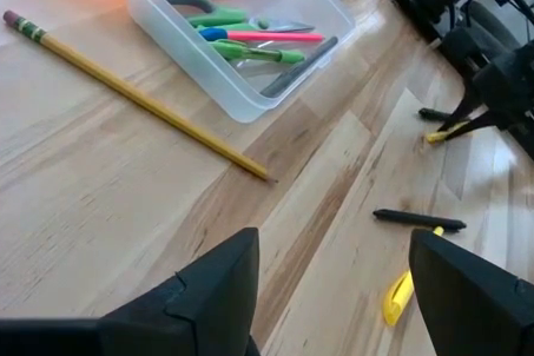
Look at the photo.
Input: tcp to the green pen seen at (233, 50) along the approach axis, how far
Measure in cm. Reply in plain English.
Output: Measured along the approach axis, the fingertips are short of the green pen seen at (233, 50) by 21.4 cm.
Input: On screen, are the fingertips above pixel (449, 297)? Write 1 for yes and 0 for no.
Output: 1.
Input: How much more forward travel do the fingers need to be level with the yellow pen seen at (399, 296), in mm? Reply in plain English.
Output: Along the gripper's pointing direction, the yellow pen seen at (399, 296) lies ahead of the fingertips by 155 mm.
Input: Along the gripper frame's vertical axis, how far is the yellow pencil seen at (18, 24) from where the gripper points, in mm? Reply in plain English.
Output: The up/down offset of the yellow pencil seen at (18, 24) from the tool axis, in the gripper frame, is 67 mm up.
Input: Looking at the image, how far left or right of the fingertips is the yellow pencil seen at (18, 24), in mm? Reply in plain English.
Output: I need to move sideways to line up with the yellow pencil seen at (18, 24), and the move is 175 mm to the left.
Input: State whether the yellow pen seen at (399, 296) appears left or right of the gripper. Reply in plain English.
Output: The yellow pen seen at (399, 296) lies to the gripper's right.
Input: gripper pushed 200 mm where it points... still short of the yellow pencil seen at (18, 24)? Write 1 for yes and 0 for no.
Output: 0
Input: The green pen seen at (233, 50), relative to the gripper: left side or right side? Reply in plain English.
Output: To grasp the green pen seen at (233, 50), the jaws have to slide left.
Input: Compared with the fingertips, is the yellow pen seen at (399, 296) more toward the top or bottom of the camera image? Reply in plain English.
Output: The yellow pen seen at (399, 296) is nearer the bottom of the camera image than the fingertips.
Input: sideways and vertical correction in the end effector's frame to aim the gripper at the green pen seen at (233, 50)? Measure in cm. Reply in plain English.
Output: To line the gripper up with the green pen seen at (233, 50) in its own frame, it should move 6.6 cm to the left and 5.1 cm up.
